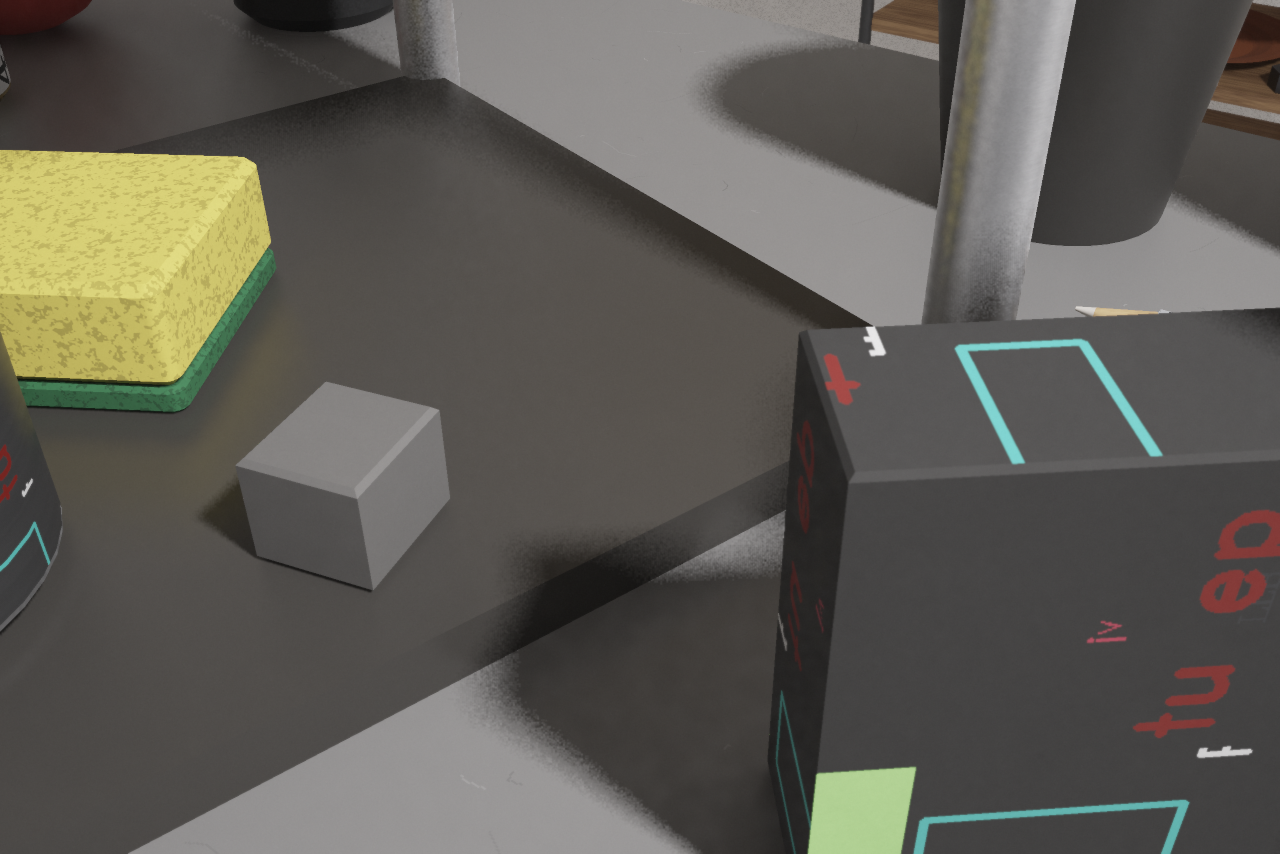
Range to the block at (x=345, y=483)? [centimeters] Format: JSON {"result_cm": 20.5}
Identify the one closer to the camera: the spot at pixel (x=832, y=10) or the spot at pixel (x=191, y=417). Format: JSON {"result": "spot at pixel (x=191, y=417)"}
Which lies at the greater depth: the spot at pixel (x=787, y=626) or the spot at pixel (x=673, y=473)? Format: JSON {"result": "spot at pixel (x=673, y=473)"}
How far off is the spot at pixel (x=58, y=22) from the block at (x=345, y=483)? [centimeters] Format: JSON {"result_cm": 34.6}
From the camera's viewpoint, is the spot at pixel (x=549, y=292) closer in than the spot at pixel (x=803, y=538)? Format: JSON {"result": false}
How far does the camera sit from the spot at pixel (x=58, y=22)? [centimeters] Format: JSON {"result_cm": 46.8}
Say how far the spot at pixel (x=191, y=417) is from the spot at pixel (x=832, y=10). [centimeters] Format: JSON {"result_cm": 277.0}
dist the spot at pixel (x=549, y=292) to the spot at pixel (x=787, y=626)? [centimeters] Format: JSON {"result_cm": 13.9}
